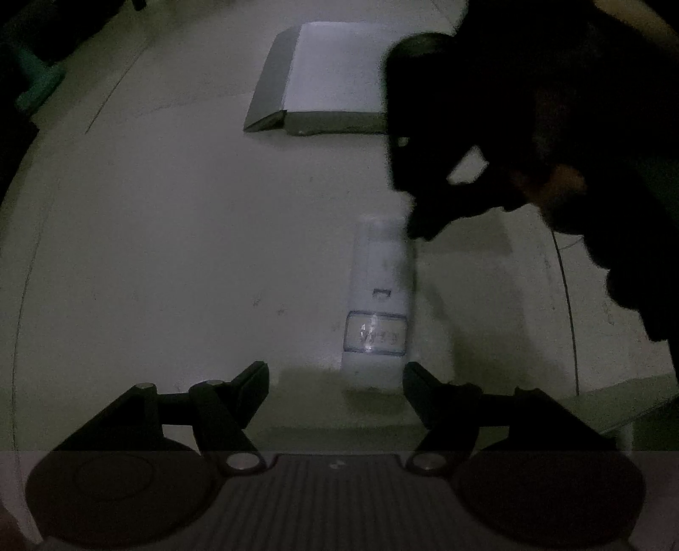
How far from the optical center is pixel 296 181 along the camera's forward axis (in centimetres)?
27.5

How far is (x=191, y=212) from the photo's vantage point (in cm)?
25.9

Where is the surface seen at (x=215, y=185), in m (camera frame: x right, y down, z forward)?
(-0.119, -0.096, 0.269)

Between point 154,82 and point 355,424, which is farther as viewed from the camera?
point 154,82

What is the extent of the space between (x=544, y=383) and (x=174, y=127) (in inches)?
17.75

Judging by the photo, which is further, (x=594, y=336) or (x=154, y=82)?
(x=154, y=82)

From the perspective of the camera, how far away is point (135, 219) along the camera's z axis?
0.254 metres

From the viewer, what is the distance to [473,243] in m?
0.253

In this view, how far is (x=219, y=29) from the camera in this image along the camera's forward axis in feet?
1.205

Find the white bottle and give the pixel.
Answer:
(378,297)

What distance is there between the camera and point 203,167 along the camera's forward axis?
0.901 ft

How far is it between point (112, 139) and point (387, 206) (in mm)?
341

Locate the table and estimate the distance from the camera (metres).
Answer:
(170, 212), 0.258 metres

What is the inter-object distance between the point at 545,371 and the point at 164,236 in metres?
0.351

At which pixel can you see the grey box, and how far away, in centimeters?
[327, 85], 28.1 centimeters

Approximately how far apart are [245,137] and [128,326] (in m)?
0.214

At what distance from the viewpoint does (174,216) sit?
0.257m

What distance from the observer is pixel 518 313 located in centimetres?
23.8

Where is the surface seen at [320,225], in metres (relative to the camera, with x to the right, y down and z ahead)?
(-0.020, -0.052, 0.261)
